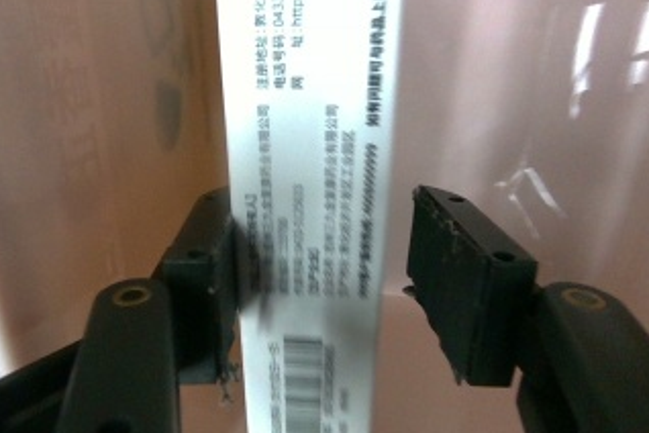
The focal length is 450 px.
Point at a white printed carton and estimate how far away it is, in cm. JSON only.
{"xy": [313, 88], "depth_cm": 7.2}
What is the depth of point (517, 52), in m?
0.148
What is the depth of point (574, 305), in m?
0.064
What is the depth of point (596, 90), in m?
0.149
